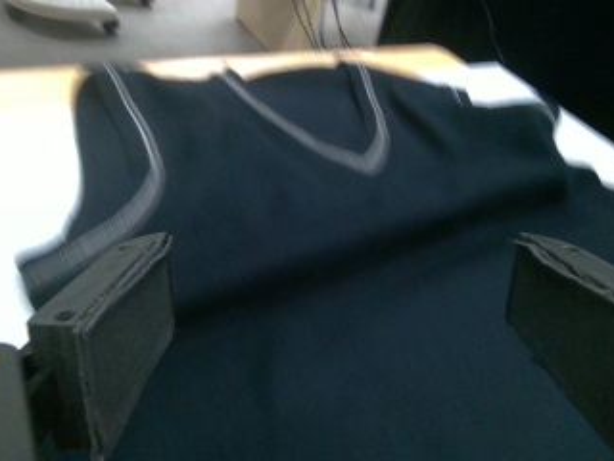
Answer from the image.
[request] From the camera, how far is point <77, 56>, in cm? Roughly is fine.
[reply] about 146 centimeters
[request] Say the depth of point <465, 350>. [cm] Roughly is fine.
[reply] about 24 centimeters
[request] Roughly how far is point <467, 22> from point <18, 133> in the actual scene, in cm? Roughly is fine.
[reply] about 116 centimeters
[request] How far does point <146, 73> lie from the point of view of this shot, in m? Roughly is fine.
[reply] about 0.34 meters
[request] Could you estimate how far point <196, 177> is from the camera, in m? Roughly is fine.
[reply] about 0.27 meters
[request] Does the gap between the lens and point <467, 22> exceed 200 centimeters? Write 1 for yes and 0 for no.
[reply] 0
